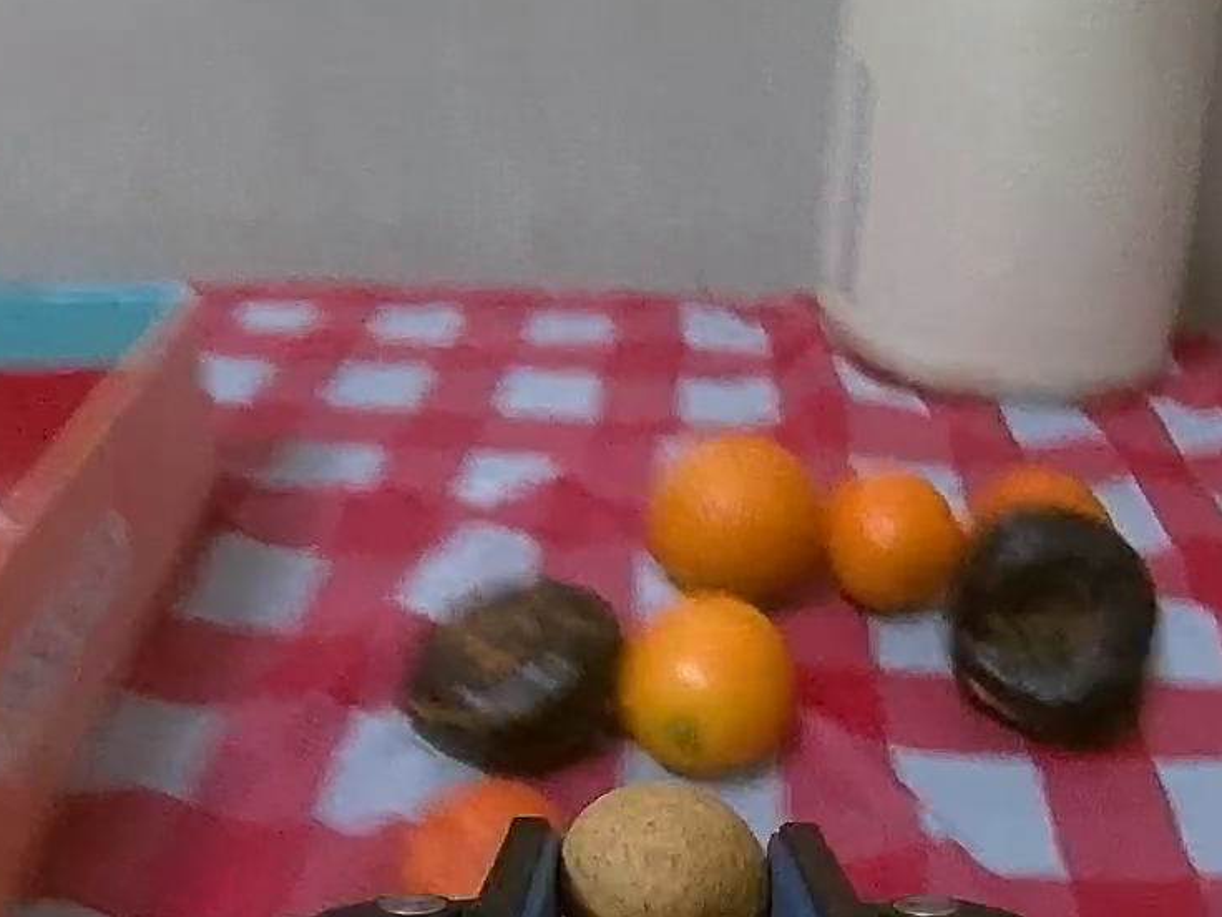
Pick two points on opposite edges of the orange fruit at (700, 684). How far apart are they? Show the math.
Real size ~ 3.2 cm
Edge pixels: (620, 684), (794, 684)
Size in the image = 794 - 620 = 174 px
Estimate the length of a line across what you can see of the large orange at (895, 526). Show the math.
Real size ~ 3.1 cm
Edge pixels: (895, 472), (895, 612)
Size in the image = 612 - 472 = 140 px
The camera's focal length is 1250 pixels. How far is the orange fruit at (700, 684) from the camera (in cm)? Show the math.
Depth = focal length * real size / size in the image = 1250 * 3.2 / 174 = 23.0 cm
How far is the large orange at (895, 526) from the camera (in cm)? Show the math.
Depth = focal length * real size / size in the image = 1250 * 3.1 / 140 = 27.7 cm
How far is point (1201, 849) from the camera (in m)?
0.213
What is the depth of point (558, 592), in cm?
23.5
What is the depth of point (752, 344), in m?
0.425
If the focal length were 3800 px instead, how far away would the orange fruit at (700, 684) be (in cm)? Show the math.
Depth = focal length * real size / size in the image = 3800 * 3.2 / 174 = 69.9 cm
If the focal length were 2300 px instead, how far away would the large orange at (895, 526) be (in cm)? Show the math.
Depth = focal length * real size / size in the image = 2300 * 3.1 / 140 = 50.9 cm
